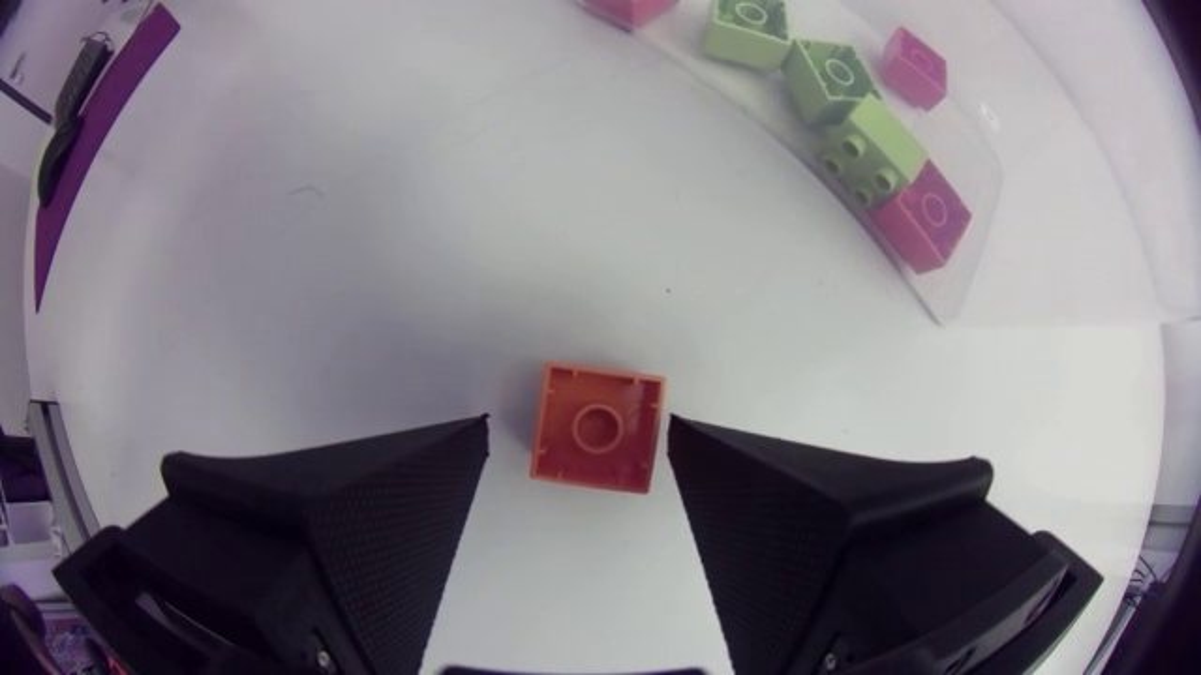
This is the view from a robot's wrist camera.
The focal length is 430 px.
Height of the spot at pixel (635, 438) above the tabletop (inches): 0.8
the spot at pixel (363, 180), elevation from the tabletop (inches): 0.0
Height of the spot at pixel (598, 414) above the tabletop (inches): 0.8
